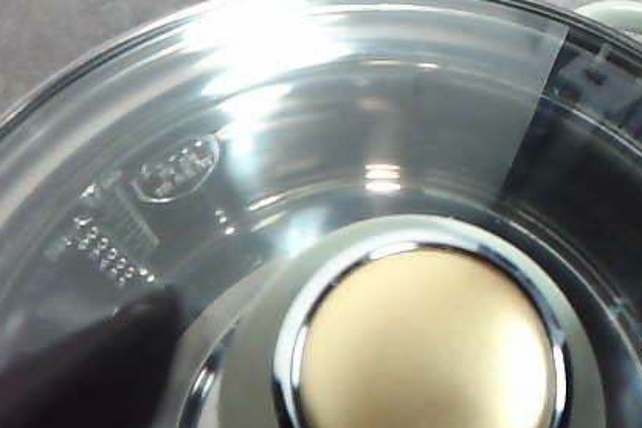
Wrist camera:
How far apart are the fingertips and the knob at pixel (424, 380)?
2.3 centimeters

